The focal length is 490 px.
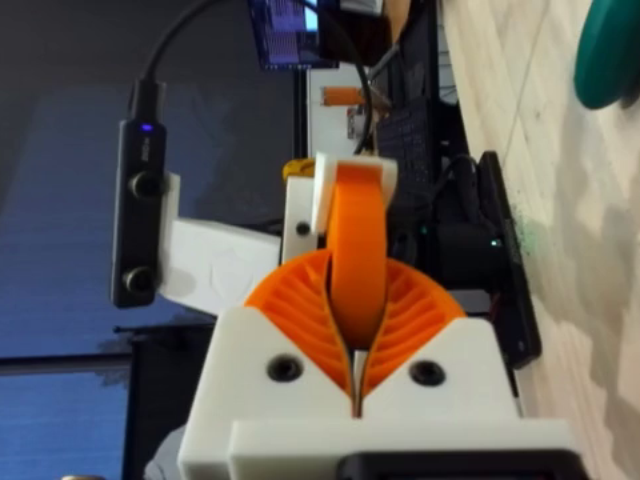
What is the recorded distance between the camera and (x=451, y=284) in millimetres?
447

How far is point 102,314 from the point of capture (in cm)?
159.0

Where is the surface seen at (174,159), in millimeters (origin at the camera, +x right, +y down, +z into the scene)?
(-514, -286, 1750)

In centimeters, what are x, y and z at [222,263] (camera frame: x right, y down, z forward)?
(-5.3, 1.3, 26.7)

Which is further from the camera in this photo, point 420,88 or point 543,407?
point 420,88

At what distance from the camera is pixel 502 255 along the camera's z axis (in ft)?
1.441

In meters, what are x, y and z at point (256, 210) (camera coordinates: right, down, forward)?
(-0.217, -0.104, 1.695)

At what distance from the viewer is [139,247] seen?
26.6cm

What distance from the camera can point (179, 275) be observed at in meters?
0.271

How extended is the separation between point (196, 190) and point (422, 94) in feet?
3.655

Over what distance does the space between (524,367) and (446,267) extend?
4.43 inches

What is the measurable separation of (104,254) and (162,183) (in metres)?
1.511

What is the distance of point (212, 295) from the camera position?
26.7 centimetres

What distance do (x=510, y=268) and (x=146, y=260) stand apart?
1.018ft

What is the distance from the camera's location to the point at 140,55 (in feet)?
6.115

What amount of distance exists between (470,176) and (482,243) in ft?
0.393

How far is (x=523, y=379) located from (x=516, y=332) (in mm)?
45

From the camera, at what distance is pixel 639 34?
0.229 meters

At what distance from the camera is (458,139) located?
69.5cm
